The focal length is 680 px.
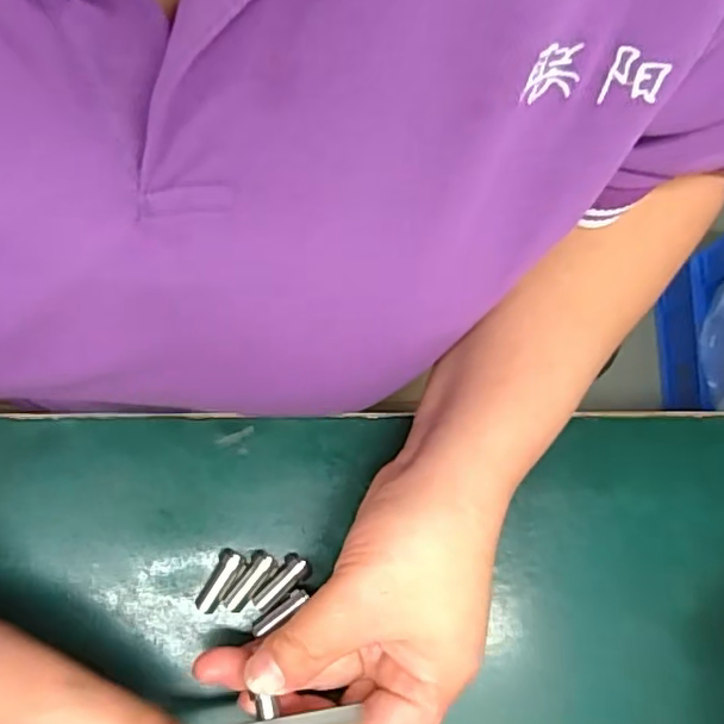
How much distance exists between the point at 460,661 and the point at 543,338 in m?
0.123

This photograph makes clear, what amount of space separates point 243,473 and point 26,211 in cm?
13.3

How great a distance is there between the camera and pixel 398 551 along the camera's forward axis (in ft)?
0.726

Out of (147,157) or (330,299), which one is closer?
(147,157)

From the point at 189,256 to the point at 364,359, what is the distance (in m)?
0.080

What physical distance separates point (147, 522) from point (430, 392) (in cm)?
12.9

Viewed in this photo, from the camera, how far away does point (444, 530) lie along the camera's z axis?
22.5 centimetres

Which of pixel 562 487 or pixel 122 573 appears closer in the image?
pixel 122 573

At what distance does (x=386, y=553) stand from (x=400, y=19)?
153 millimetres

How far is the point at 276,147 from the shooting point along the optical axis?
0.201 metres

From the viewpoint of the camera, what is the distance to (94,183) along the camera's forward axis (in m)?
0.202

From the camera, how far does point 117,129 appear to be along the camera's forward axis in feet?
0.637

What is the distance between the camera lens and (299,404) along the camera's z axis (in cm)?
28.5

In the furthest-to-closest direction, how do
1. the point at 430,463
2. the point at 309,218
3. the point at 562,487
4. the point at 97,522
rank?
the point at 562,487 → the point at 97,522 → the point at 430,463 → the point at 309,218

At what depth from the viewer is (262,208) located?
21.3 cm

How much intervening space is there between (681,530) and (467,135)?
0.210 metres

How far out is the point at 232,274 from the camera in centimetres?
22.7

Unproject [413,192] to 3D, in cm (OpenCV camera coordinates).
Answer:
(1.4, -4.9, 21.4)

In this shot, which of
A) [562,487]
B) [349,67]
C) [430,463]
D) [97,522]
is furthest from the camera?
[562,487]

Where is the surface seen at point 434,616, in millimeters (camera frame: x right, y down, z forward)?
(23, 85, 220)

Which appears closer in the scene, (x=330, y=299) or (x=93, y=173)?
(x=93, y=173)

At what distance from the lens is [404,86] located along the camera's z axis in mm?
193

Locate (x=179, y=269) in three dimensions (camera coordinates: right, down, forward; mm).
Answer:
(-61, -29, 222)
